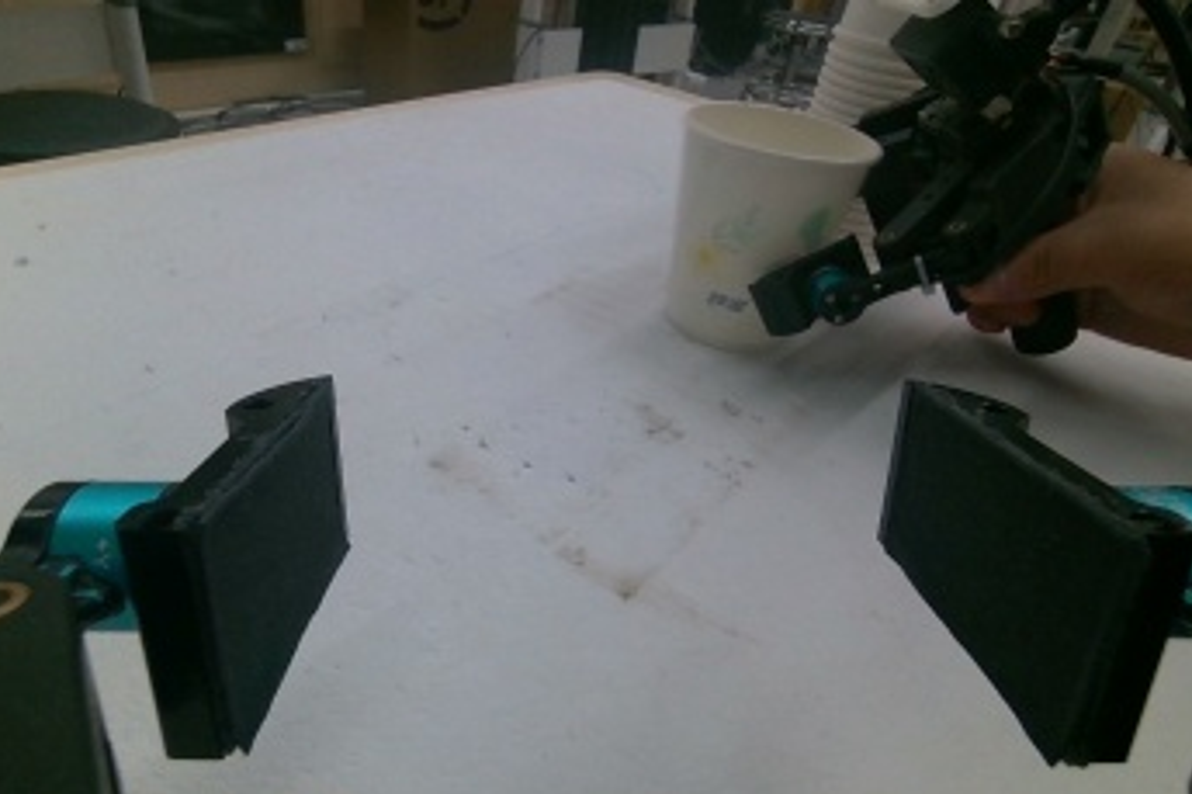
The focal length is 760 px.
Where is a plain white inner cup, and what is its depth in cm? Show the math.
Position in the image: (774, 130)
Edges: (691, 114), (878, 152)
Size in the image = sqrt((878 - 691)^2 + (152 - 114)^2) = 191 px
Physical size ≈ 7.1 cm
Depth = focal length * physical size / size in the image = 760 * 7.1 / 191 = 28.3 cm
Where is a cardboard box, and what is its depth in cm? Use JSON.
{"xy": [438, 43], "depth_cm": 241.3}
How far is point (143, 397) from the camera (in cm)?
24.0
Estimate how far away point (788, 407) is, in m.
0.277
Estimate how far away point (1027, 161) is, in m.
0.244
